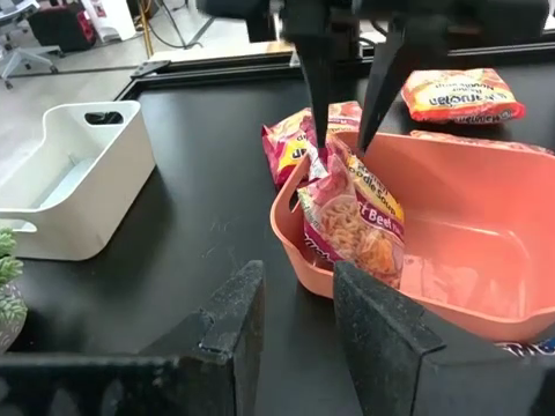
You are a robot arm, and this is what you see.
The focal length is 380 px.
Checking point (266,225) against point (394,358), the one with less depth is point (394,358).
The camera sees point (182,334) at a depth of 2.5 inches.
Point (230,142) appears at a camera distance of 19.8 inches.
Point (64,53) has a depth from the camera of 137.8 inches.
